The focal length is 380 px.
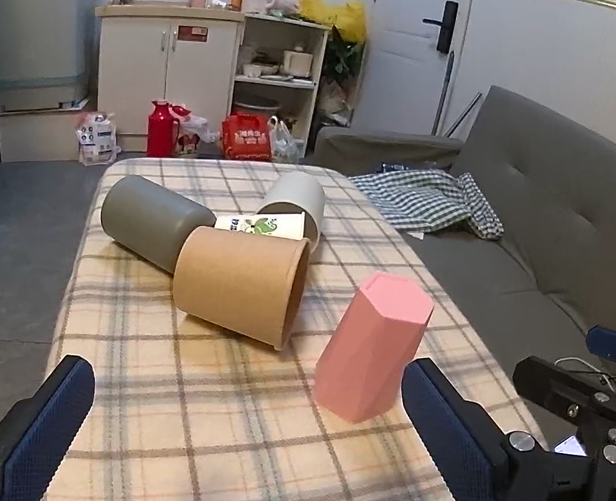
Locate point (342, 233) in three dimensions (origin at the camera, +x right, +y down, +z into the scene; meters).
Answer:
(0.044, -0.021, 0.491)

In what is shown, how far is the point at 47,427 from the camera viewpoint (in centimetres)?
6.7

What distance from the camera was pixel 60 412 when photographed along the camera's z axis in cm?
7.5

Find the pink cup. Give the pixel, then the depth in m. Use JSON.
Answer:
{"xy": [372, 346], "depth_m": 0.230}

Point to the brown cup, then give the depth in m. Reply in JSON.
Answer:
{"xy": [240, 283], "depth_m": 0.263}

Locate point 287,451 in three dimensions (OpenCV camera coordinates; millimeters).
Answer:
(-10, 133, 229)

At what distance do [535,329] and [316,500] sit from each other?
76.2cm

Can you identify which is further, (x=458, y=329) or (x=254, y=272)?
(x=458, y=329)

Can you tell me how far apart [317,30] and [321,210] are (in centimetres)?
193.4

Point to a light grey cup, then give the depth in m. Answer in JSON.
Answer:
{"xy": [298, 203], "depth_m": 0.376}

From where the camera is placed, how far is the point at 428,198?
1083mm

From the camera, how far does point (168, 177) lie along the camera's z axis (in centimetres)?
52.0

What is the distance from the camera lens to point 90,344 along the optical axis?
10.02 inches

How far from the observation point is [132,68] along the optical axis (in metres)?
1.624

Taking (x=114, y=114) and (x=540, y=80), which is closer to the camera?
(x=540, y=80)

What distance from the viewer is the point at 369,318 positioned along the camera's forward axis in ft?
0.751

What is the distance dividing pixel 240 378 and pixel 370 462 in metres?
0.115

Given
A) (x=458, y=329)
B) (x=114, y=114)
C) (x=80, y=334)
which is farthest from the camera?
(x=114, y=114)

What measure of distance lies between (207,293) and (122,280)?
11.1 centimetres

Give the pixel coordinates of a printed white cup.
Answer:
[261,225]

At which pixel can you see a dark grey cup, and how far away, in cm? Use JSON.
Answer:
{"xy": [153, 221], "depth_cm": 32.1}

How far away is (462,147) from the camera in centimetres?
131.2
